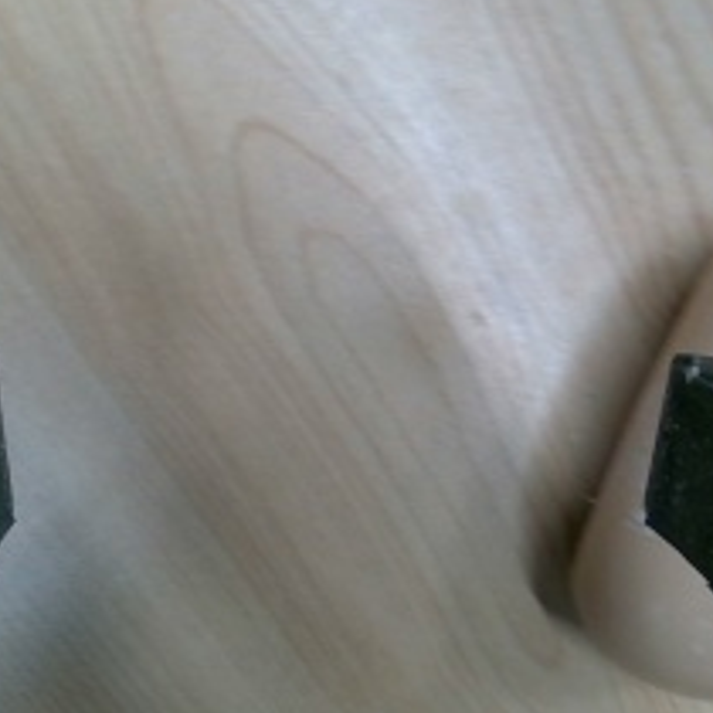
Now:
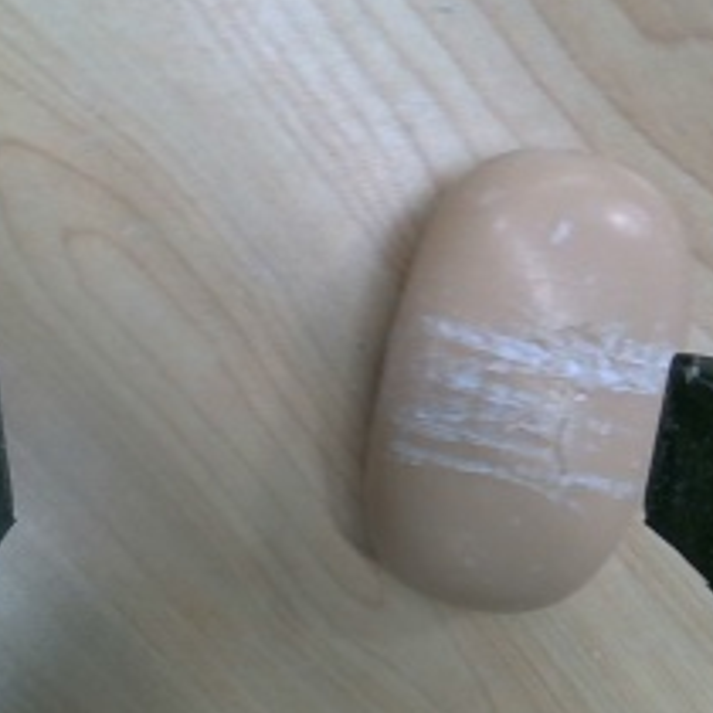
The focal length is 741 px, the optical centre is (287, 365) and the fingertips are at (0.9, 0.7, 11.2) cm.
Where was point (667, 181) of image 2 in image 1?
out of view
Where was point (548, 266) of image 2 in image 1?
out of view
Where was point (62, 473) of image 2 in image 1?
[255, 489]
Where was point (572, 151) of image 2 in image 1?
out of view
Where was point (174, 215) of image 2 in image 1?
[423, 230]
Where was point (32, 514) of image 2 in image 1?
[216, 530]
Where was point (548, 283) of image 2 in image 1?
out of view
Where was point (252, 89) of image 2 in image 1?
[529, 104]
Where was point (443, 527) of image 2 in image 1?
[640, 596]
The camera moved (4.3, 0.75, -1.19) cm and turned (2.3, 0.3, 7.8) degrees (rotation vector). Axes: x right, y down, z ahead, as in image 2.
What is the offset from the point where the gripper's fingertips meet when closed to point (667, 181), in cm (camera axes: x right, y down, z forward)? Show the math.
Same point in image 1: out of view, so can't triangulate
Depth: about 15.6 cm
Right of the camera = (x - centre x) * depth / focal length = (667 - 287) * 15.6 / 741 = 8.0 cm
Down from the camera = (y - centre y) * depth / focal length = (181 - 365) * 15.6 / 741 = -3.9 cm
Offset = (right, down, depth) - fingertips = (8.0, -3.9, 15.6) - (0.9, 0.7, 11.2) = (7.1, -4.6, 4.4) cm
Is that point where the fingertips would close? no
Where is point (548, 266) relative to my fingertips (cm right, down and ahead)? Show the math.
Same point in image 1: out of view, so can't triangulate
Depth: about 13.0 cm
Right of the camera = (x - centre x) * depth / focal length = (548 - 287) * 13.0 / 741 = 4.6 cm
Down from the camera = (y - centre y) * depth / focal length = (266 - 365) * 13.0 / 741 = -1.7 cm
Offset = (right, down, depth) - fingertips = (4.6, -1.7, 13.0) - (0.9, 0.7, 11.2) = (3.7, -2.4, 1.8) cm
Is that point where the fingertips would close? no
